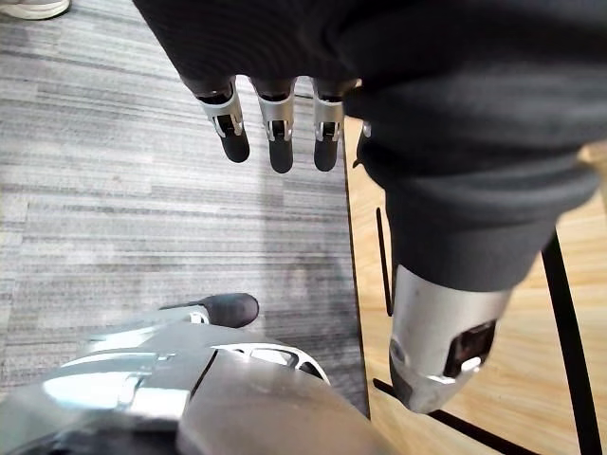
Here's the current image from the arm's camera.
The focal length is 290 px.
the grey floor at x=114, y=190 distance to camera (inches)	23.4
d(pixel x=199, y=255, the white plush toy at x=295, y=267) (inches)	not in this picture
